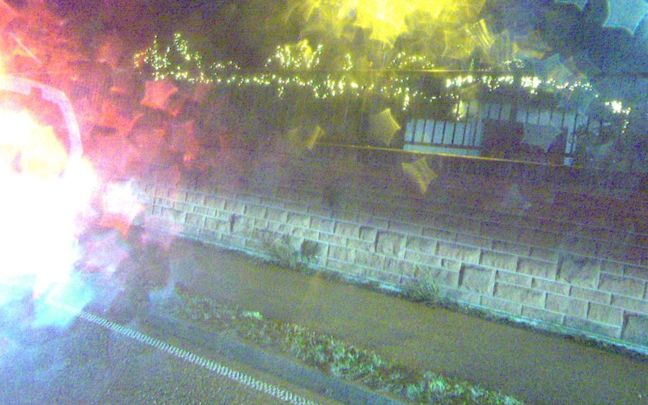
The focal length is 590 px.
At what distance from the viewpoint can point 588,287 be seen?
240 inches

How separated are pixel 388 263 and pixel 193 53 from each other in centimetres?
1633

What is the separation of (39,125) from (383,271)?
4.35m

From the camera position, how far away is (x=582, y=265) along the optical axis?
611 centimetres

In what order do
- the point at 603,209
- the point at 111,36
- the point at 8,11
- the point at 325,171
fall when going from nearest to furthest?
the point at 8,11, the point at 603,209, the point at 325,171, the point at 111,36

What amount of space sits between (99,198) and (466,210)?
4065 mm

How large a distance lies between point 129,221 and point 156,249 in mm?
857

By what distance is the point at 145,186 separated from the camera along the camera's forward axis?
979cm

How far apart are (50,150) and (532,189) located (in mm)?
4780

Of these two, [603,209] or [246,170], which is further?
[246,170]

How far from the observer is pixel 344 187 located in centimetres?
770

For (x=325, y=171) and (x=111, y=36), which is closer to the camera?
(x=325, y=171)

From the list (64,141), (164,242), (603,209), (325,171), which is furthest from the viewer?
(164,242)

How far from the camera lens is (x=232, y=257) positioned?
8.54 meters

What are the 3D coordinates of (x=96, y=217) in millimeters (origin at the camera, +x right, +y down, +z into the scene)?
(-1732, 110, 4558)

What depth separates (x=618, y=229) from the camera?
5.98 metres

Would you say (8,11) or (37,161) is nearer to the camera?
(8,11)

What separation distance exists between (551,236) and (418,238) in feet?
5.09

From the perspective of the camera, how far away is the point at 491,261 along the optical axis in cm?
665

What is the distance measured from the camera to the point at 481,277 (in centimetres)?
668

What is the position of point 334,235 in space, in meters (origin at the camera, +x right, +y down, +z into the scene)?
(0.15, 0.41, 7.76)

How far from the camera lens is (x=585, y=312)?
20.0 feet

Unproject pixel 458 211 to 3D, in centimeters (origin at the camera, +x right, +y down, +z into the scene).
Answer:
(157, 9, 688)
